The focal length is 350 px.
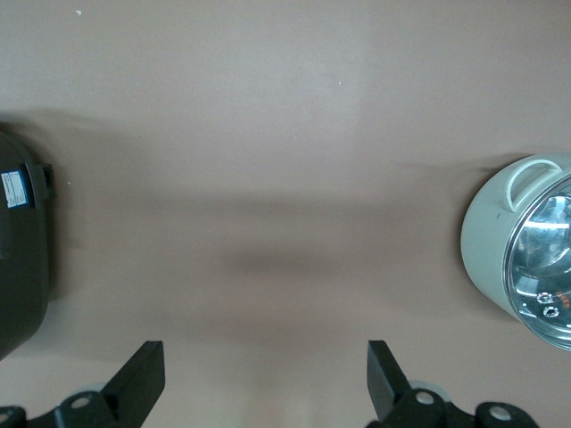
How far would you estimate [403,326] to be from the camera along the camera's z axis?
1.914 feet

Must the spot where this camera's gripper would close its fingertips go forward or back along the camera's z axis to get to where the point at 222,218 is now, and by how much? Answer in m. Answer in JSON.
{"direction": "forward", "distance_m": 0.384}

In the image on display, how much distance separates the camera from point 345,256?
559 millimetres

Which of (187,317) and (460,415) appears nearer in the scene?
(460,415)

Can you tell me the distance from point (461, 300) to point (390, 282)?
125mm

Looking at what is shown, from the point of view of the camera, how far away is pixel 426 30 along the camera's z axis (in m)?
0.484

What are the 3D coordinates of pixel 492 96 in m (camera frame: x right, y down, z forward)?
(0.298, -0.177, 0.502)

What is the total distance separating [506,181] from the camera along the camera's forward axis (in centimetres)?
41.2

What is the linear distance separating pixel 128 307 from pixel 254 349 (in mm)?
229

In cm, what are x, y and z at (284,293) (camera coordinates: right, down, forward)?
(-0.7, 12.6, 57.5)

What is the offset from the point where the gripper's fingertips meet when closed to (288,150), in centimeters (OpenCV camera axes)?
(1.1, -16.4, 35.9)

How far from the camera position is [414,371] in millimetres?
601

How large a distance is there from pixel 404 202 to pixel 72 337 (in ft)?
2.001

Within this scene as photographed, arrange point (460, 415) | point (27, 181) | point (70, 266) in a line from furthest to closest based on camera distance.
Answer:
point (70, 266), point (27, 181), point (460, 415)

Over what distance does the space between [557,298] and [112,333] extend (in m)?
0.695

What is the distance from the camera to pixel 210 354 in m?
0.603

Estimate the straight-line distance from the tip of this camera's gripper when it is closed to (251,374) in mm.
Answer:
498

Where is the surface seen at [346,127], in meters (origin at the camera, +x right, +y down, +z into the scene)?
(0.087, -0.135, 0.515)

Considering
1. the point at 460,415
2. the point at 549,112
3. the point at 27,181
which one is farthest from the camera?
the point at 549,112

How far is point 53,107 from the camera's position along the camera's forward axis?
0.516 meters

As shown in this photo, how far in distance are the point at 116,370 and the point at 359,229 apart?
49.6 cm

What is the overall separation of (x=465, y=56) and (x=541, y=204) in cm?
23.8

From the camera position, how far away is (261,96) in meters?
0.507

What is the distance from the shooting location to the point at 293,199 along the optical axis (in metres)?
0.540

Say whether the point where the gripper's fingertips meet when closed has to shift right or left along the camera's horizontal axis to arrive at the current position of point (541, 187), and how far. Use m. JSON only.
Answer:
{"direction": "right", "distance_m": 0.309}

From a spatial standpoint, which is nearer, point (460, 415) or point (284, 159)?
point (460, 415)

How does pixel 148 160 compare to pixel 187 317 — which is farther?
pixel 187 317
